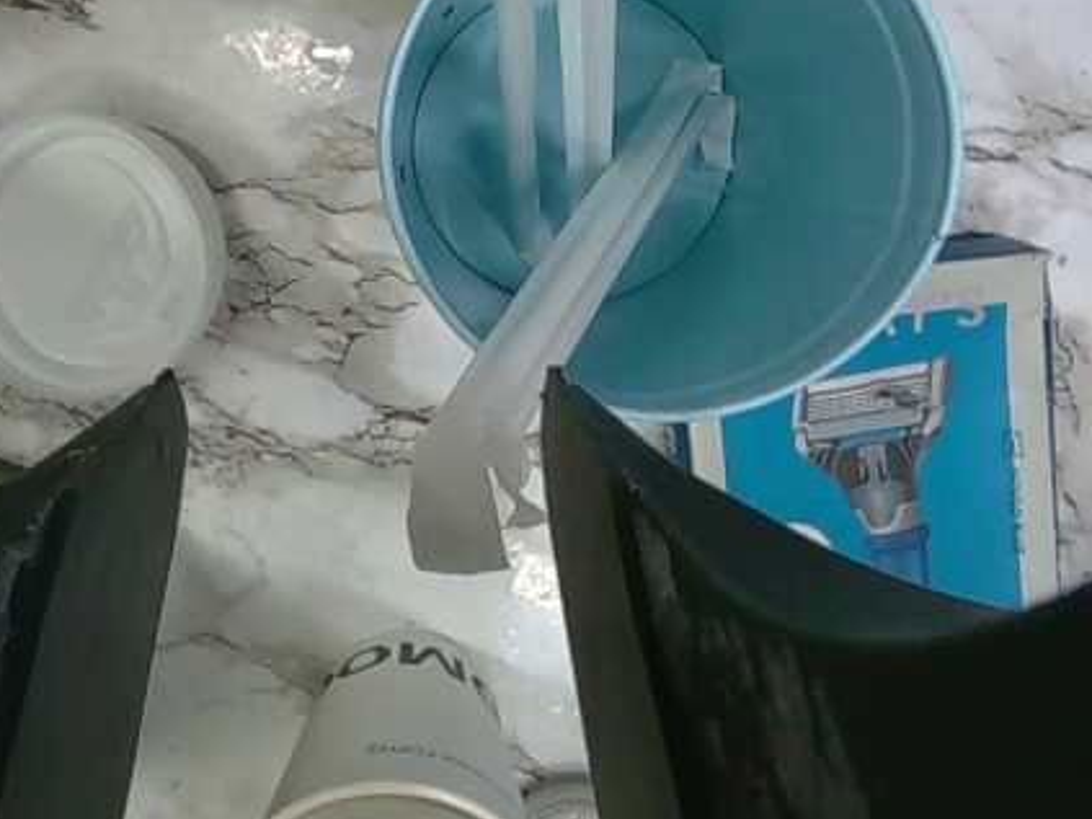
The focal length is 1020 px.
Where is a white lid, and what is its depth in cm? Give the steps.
Position in the image: (81, 233)
Edge pixels: (81, 117), (81, 399)
Size in the image = 399 - 117 = 282 px
Physical size ~ 9.1 cm
Depth = focal length * physical size / size in the image = 1020 * 9.1 / 282 = 32.9 cm
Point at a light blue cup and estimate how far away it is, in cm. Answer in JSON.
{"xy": [760, 280], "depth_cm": 25.2}
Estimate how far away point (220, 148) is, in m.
0.345
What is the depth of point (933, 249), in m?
0.185
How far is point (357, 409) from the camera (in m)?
0.353
